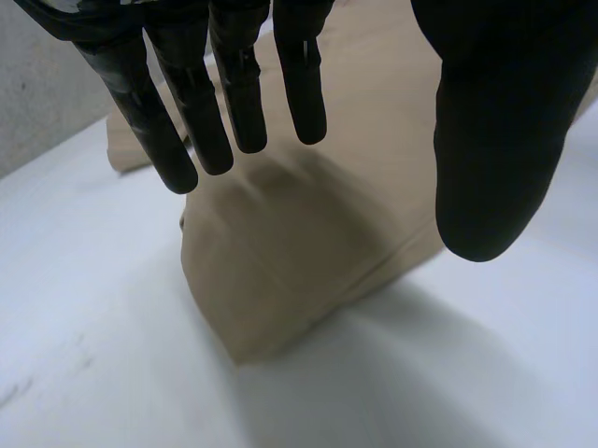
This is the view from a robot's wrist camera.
Depth of the surface at (473, 424) from the viewer? Give it in millimetres. No need to be exact. Answer: 138
From the camera's point of view, is the surface at (174, 281) or the surface at (140, 399) farther away? Answer: surface at (174, 281)
Would you say the surface at (24, 330) sits under 190 millimetres away from the camera? Yes or no? Answer: no
In this picture, how far from the camera is the surface at (95, 251)? Give it in millimetres. No need to be exact. Answer: 298
How far is the surface at (67, 113) from where the picture was taken? Give it in millimetres. No need to be exact. Answer: 643
Depth of the surface at (403, 434) from the viewer? Give it in millimetres. No need to be exact. Answer: 139
Not the pixel distance, the real one: how far is the surface at (24, 330) from the surface at (67, 113)? Give it in millimetres. No need to be exact. Answer: 531
how far apart the surface at (473, 424) and the surface at (174, 281)
Give it in millimetres. No need to be exact. Answer: 178
